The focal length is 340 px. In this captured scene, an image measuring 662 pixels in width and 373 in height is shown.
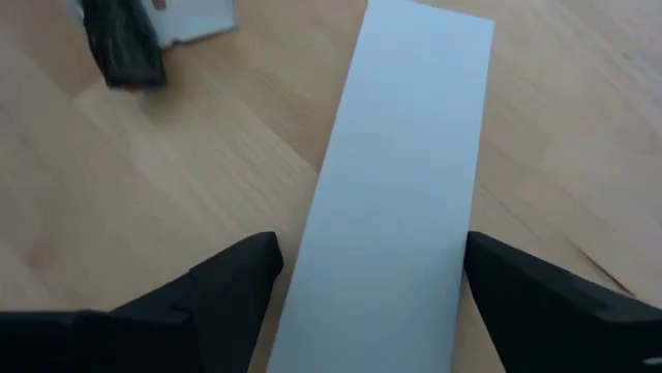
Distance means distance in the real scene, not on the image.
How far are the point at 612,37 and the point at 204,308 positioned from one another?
0.555ft

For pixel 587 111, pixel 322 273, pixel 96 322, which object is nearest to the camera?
pixel 96 322

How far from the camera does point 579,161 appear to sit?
11.7cm

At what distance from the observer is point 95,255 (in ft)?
0.35

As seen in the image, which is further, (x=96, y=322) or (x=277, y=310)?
(x=277, y=310)

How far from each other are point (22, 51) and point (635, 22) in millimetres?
232

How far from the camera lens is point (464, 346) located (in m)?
0.10

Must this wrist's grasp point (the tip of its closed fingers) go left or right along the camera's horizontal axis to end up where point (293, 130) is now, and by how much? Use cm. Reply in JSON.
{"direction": "left", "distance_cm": 2.4}

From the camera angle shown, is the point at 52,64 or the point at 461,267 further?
the point at 52,64

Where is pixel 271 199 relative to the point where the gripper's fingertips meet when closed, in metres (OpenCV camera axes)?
(-0.031, -0.014, 0.002)

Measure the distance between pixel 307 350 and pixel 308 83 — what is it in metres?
0.09

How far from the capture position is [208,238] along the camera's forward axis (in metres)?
0.11

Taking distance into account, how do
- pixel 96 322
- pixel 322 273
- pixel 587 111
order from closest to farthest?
1. pixel 96 322
2. pixel 322 273
3. pixel 587 111

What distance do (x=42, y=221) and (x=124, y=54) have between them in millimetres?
60

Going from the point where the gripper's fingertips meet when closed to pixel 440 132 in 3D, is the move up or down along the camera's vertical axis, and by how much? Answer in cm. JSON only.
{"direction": "up", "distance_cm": 3.7}

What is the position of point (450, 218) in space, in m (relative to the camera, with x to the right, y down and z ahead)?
(0.036, 0.009, 0.103)

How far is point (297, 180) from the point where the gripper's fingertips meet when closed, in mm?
30

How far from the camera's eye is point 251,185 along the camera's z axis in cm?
11.2

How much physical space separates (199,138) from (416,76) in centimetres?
7.8

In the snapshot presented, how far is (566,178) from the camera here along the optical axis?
11.6cm

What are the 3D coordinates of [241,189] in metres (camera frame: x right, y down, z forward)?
(-0.030, 0.001, 0.112)

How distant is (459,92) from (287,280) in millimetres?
84

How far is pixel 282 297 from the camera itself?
0.10 meters

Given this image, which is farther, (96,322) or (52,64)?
(52,64)

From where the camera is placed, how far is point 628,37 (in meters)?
0.13

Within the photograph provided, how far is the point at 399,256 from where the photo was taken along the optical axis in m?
0.10

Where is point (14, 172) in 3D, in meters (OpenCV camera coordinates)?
(-0.106, -0.005, 0.112)
